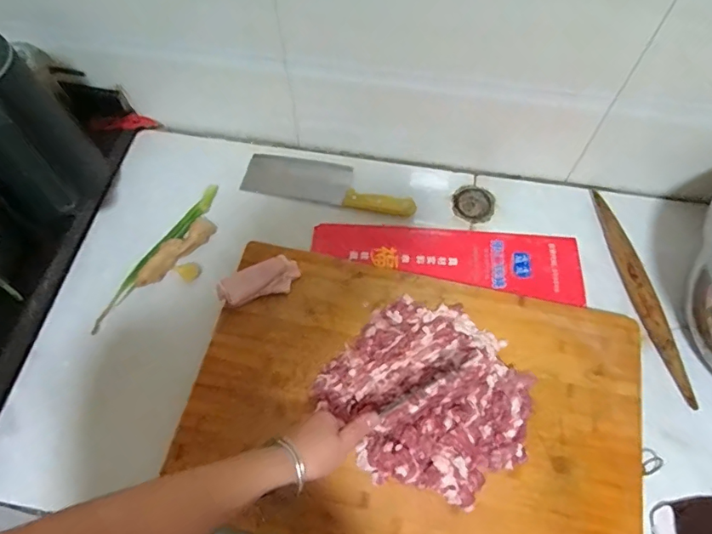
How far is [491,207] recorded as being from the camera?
2.592 feet

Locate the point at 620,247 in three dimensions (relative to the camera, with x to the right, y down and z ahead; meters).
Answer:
(0.394, -0.029, 0.732)

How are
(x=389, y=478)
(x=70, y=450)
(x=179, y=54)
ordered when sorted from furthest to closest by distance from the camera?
(x=179, y=54) → (x=70, y=450) → (x=389, y=478)

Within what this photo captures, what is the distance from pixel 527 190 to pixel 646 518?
0.481 metres

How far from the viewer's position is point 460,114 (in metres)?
0.730

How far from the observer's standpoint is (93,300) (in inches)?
29.01

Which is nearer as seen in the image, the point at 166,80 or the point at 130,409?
the point at 130,409

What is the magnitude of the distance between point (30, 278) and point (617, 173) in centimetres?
90.7

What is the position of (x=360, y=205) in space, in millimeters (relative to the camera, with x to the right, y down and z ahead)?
(7, -98, 780)

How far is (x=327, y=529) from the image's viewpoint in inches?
22.87

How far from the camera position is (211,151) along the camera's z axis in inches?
33.84

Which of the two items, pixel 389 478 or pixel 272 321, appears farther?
pixel 272 321

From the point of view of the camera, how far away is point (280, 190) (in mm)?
813

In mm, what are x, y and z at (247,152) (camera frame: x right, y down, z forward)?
(-187, -198, 852)

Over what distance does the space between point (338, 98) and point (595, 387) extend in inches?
21.57

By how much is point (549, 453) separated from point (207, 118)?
75.3cm

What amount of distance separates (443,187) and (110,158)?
554 millimetres

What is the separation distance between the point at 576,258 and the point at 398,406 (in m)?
0.359

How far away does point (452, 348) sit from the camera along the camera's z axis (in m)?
0.647

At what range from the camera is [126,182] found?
32.82 inches

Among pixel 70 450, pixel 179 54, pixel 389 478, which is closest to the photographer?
pixel 389 478

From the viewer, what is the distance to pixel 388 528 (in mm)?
577
